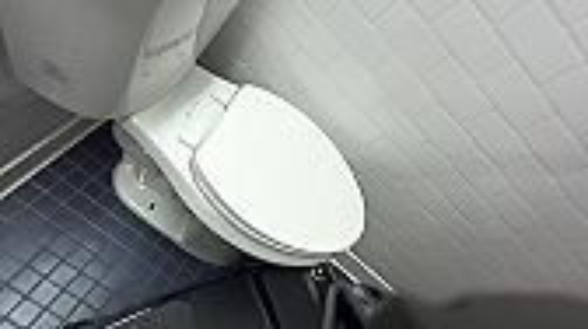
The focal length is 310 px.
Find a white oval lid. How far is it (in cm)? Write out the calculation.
Position in the image: (271, 166)
Opposite edges: (221, 120), (348, 246)
Span in the image = √((348 − 221)² + (246 − 120)²) = 179 px
Real span ≈ 40.4 cm
Depth = focal length × real span ÷ span in the image = 310 × 40.4 ÷ 179 = 70.0 cm
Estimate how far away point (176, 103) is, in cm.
65.9
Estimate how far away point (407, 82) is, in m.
0.699
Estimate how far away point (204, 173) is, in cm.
59.4
